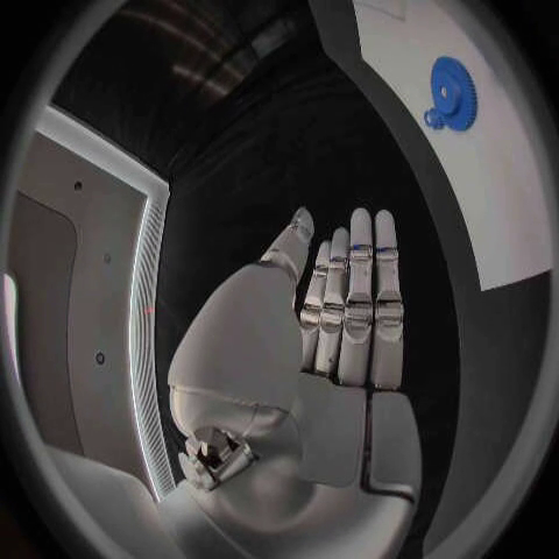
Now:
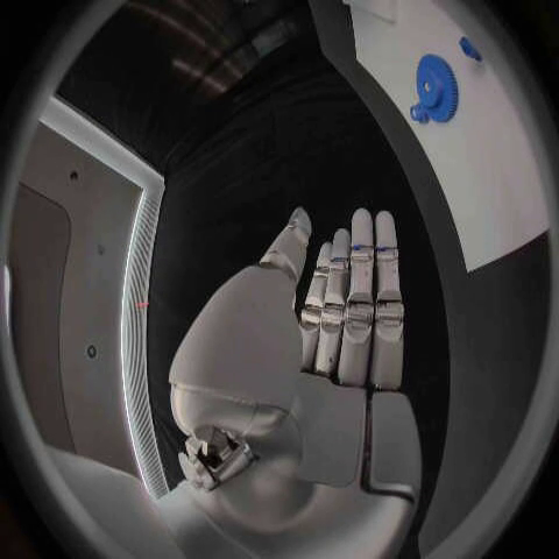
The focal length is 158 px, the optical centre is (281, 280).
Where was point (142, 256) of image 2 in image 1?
[149, 263]
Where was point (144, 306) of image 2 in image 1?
[152, 313]
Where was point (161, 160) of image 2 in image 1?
[165, 166]
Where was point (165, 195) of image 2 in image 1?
[171, 201]
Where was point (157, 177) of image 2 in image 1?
[162, 183]
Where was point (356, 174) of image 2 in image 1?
[363, 174]
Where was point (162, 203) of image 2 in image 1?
[167, 209]
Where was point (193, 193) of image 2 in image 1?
[198, 199]
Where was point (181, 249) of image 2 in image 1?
[187, 255]
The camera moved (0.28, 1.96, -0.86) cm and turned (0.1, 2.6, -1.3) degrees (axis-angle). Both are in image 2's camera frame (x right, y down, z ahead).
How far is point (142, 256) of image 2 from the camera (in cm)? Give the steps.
In image 1: (149, 263)
Lens distortion: too large to triangulate
Depth: about 121.6 cm
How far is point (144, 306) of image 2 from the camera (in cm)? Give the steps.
In image 1: (152, 313)
Lens distortion: too large to triangulate
Depth: about 123.8 cm
